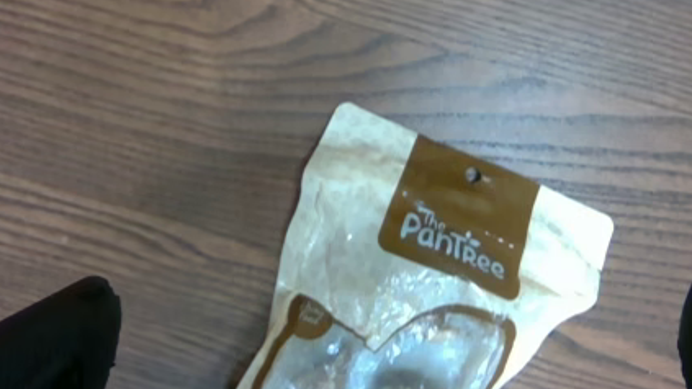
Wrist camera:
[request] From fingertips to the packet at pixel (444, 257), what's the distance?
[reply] Around 177 millimetres to the packet at pixel (444, 257).
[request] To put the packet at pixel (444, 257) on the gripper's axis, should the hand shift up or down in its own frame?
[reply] Go down.
